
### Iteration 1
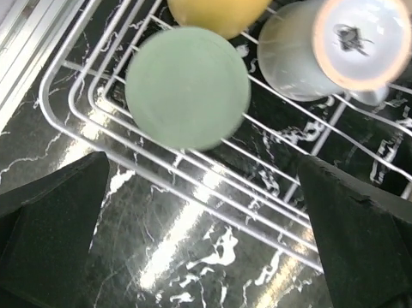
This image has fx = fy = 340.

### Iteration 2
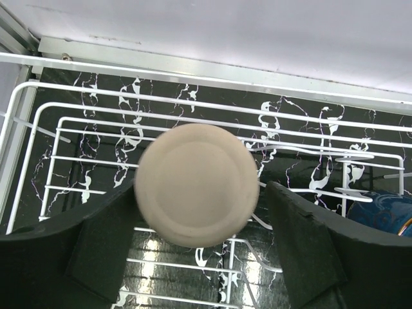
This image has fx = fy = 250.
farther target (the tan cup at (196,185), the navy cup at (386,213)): The navy cup.
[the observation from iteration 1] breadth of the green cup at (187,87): 2.4in.
